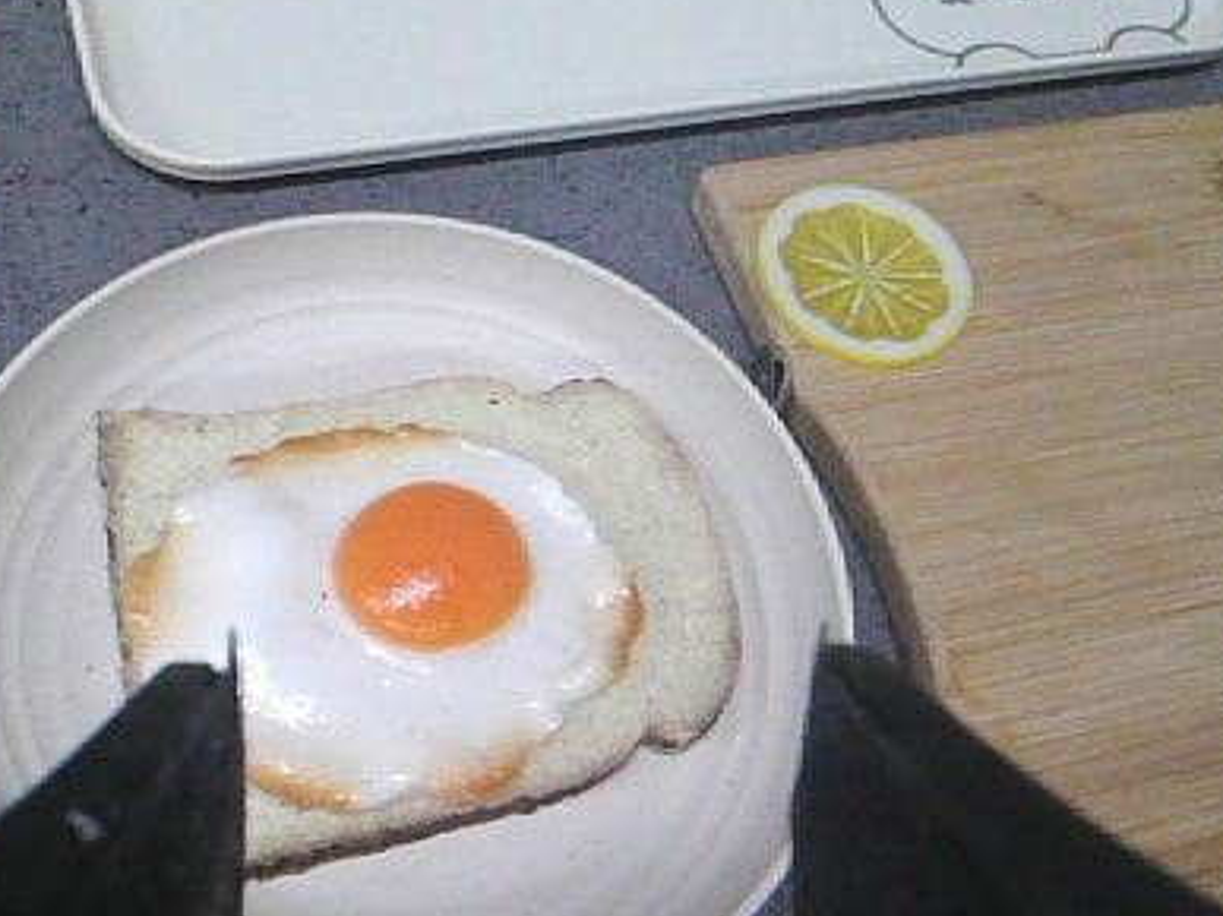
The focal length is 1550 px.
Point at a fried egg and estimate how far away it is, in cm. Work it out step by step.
Pixel: (409, 585)
Endpoints: (238, 462), (530, 754)
Size in pixels = √((530 − 238)² + (754 − 462)²) = 413 px
Actual size ≈ 8.9 cm
Distance from the camera = focal length × actual size / size in pixels = 1550 × 8.9 / 413 = 33.4 cm
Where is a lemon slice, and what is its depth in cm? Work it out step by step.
Pixel: (861, 270)
Endpoints: (758, 235), (968, 314)
Size in pixels = √((968 − 758)² + (314 − 235)²) = 224 px
Actual size ≈ 5.9 cm
Distance from the camera = focal length × actual size / size in pixels = 1550 × 5.9 / 224 = 40.8 cm
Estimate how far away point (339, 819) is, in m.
0.304
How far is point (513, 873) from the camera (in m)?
0.321
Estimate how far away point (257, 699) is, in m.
0.308
